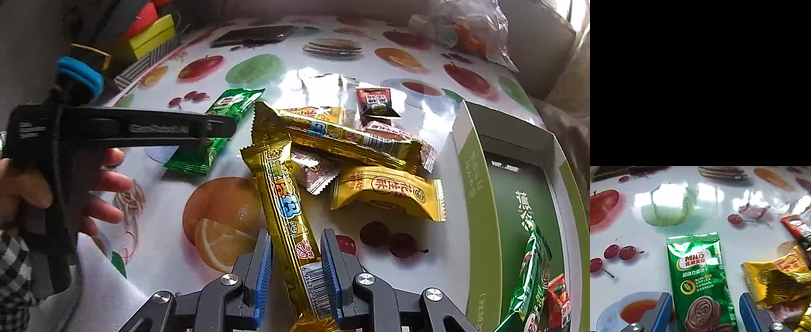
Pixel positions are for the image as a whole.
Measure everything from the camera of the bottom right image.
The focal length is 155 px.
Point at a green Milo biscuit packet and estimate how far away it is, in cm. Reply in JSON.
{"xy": [700, 274], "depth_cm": 13.1}
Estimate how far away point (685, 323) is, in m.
0.109
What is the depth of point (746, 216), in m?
0.192
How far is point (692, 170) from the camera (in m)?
0.242
